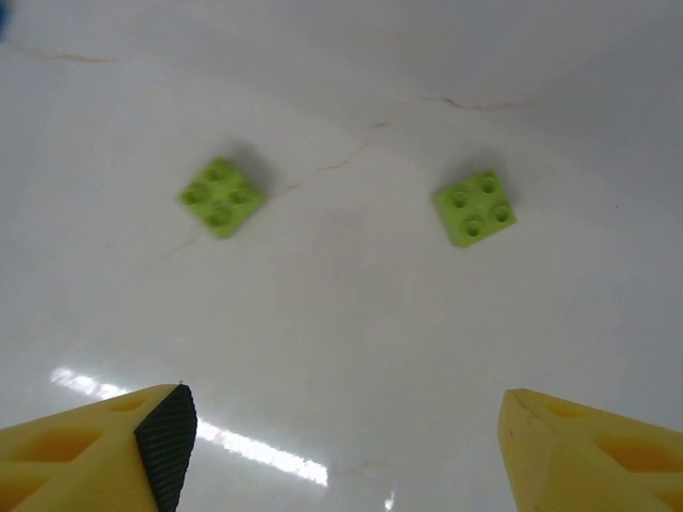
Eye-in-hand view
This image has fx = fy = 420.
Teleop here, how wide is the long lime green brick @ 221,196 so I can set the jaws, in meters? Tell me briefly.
Something like 0.031 metres.
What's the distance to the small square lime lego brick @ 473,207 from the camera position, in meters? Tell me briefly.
Roughly 0.212 metres.
